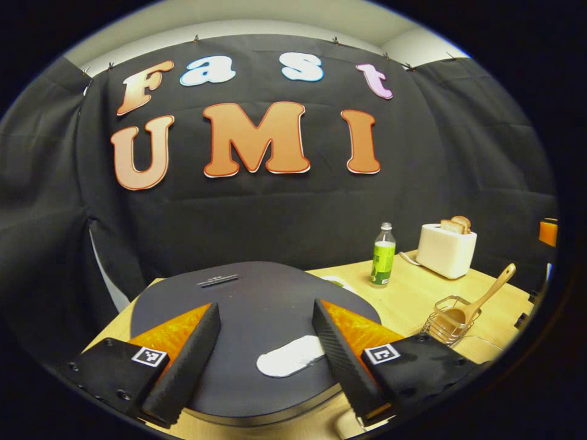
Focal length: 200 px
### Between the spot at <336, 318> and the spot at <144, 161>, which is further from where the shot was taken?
Farther: the spot at <144, 161>

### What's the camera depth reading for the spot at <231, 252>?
The spot at <231, 252> sits about 65.7 centimeters away.

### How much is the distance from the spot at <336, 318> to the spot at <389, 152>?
The distance is about 79.0 centimeters.

